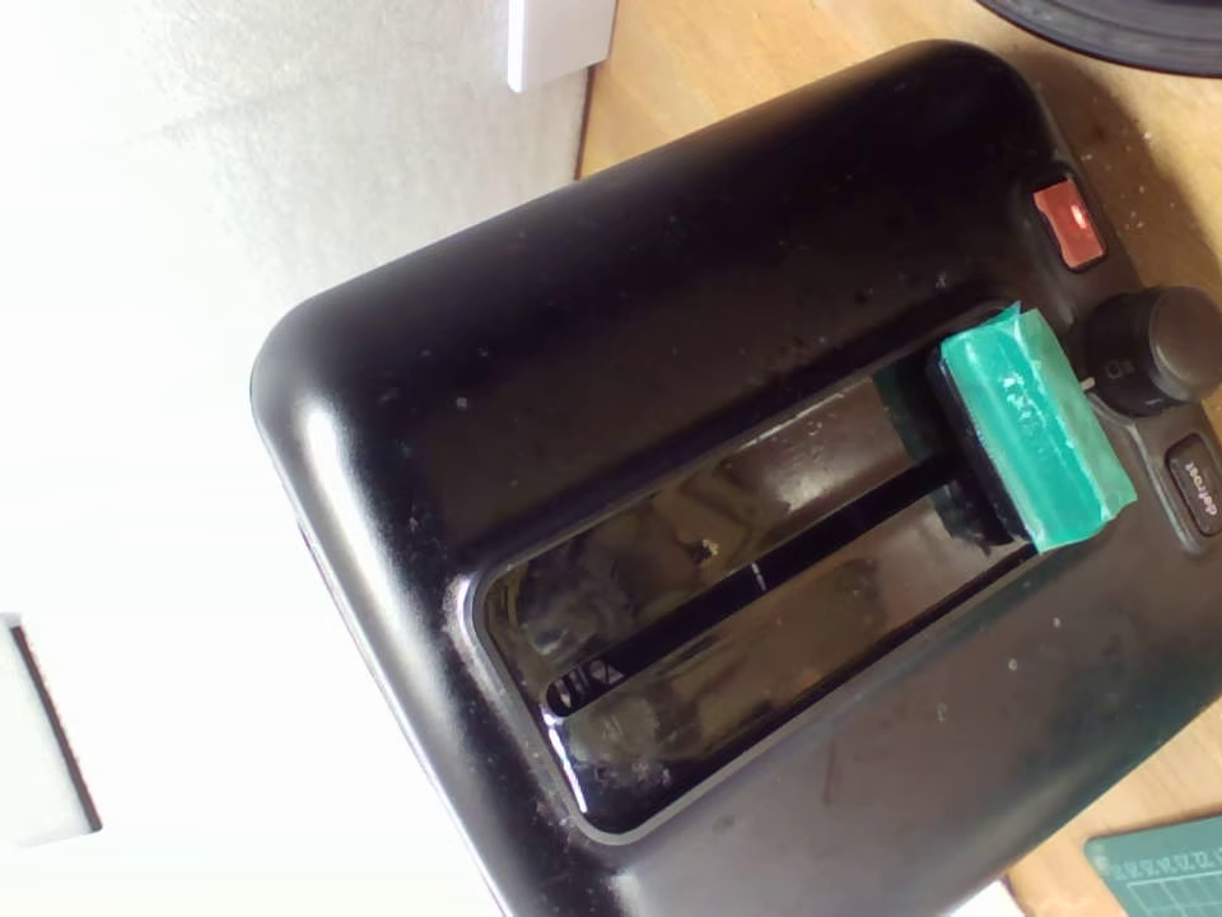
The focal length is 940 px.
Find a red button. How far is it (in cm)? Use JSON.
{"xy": [1062, 205], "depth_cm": 22.2}
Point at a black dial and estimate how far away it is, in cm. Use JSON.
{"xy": [1157, 329], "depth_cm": 20.4}
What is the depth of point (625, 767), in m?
0.18
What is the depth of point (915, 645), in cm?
19.7
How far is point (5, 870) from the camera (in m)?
0.41
